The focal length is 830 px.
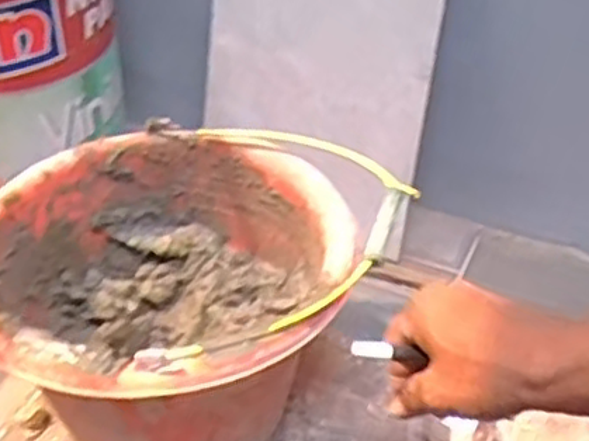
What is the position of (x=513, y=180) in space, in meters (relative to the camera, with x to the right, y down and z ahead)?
(0.222, -0.041, 0.836)

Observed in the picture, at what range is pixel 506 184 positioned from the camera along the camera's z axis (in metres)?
0.85

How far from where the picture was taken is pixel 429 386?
48.6 centimetres

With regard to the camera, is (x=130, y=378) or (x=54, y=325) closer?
(x=130, y=378)

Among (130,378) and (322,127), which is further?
(322,127)

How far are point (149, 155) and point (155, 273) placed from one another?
0.11 m

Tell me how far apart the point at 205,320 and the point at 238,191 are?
122 mm

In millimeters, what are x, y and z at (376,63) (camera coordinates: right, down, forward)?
(81, -156, 820)

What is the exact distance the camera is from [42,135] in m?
0.84

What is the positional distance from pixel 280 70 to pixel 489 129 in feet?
0.74

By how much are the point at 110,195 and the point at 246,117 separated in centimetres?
22.5

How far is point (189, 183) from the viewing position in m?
0.74

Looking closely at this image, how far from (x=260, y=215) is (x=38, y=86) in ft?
0.86

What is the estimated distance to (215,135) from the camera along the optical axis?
71.9cm

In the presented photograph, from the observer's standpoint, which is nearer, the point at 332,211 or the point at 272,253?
the point at 332,211

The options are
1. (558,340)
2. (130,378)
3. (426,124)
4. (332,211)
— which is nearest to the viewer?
(558,340)

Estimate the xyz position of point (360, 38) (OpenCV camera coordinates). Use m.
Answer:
(0.066, -0.182, 0.823)

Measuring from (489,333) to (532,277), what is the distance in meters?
0.47

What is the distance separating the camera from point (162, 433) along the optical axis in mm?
625

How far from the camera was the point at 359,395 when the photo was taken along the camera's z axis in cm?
74.8

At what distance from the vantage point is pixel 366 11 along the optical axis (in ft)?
2.67

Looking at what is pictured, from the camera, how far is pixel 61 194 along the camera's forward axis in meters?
0.71

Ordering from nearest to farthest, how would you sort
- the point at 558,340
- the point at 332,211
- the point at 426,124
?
1. the point at 558,340
2. the point at 332,211
3. the point at 426,124
